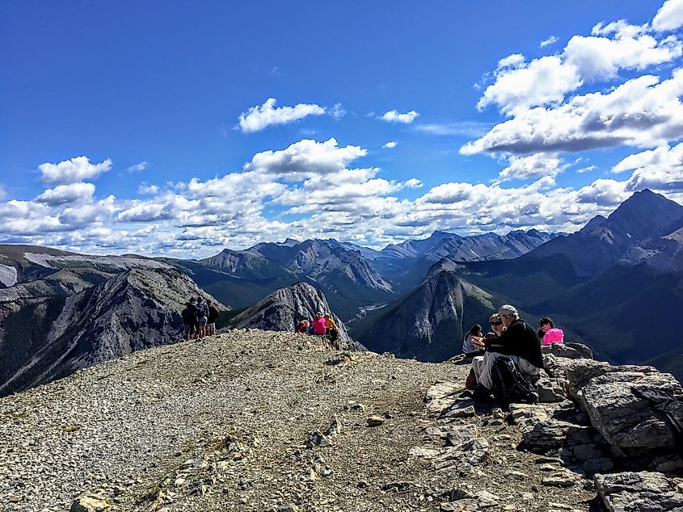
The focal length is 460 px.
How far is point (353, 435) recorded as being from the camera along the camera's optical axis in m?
15.7

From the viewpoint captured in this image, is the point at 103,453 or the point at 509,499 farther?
the point at 103,453

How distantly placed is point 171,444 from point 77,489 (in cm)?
362

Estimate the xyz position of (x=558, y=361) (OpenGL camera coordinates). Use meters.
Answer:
(10.85, -5.29, -23.14)

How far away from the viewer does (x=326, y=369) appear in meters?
27.6

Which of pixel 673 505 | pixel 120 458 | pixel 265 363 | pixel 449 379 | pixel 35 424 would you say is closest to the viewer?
pixel 673 505

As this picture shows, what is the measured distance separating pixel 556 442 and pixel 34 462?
16555 millimetres

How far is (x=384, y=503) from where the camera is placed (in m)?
10.9

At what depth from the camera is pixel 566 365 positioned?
53.2ft

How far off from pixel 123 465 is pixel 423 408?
10812mm

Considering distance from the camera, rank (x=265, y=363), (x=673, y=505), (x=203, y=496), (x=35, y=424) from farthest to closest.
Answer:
(x=265, y=363)
(x=35, y=424)
(x=203, y=496)
(x=673, y=505)

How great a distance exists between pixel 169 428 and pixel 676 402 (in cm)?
1743

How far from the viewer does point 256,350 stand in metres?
31.6

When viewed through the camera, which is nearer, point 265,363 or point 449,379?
point 449,379

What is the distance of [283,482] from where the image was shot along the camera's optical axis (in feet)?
41.1

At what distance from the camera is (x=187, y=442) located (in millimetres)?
17312

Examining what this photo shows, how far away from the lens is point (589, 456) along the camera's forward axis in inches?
456

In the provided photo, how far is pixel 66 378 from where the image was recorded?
2789 centimetres

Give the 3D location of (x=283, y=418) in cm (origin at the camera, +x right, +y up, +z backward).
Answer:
(-238, -667, -1892)

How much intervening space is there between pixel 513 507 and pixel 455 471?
6.74 ft

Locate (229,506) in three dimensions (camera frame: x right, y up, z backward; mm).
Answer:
(-2781, -6258, -11516)

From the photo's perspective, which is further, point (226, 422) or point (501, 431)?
point (226, 422)

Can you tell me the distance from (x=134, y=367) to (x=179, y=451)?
48.6 ft
